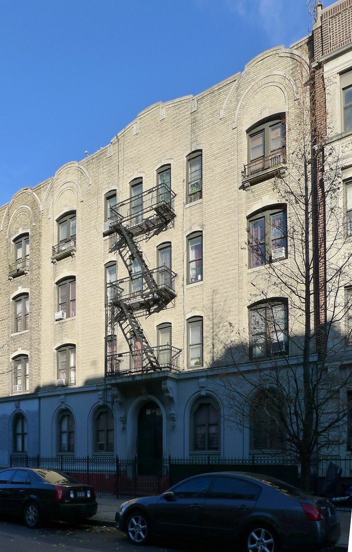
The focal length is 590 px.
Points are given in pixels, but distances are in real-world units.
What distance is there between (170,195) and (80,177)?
650 centimetres

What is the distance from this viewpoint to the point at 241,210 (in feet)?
69.2

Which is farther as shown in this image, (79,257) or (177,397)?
(79,257)

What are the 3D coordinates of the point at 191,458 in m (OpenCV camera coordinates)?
(0.55, 6.48, 21.03)

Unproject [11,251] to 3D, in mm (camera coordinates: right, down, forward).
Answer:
(-8980, -1327, 32250)

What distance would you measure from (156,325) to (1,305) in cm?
1250

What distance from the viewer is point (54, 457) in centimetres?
2658

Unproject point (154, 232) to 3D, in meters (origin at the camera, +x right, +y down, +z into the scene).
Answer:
(-0.90, -1.77, 24.22)

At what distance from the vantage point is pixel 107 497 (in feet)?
71.5

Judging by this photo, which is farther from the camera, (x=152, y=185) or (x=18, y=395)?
(x=18, y=395)

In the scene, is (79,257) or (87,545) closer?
(87,545)

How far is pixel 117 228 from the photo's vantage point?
81.6ft

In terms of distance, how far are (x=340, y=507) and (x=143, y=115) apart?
17.5 m

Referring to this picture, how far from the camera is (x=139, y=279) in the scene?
79.4ft

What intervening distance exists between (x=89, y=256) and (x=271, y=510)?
18007mm

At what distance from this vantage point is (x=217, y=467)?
65.0ft

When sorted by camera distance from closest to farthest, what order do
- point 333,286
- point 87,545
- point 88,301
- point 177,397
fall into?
point 87,545
point 333,286
point 177,397
point 88,301

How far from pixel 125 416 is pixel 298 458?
1128cm

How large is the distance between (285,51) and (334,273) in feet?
29.9

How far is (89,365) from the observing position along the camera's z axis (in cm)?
2577

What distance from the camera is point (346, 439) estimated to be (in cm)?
1630

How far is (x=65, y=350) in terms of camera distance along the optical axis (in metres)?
27.5

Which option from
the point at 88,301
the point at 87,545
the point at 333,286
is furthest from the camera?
the point at 88,301
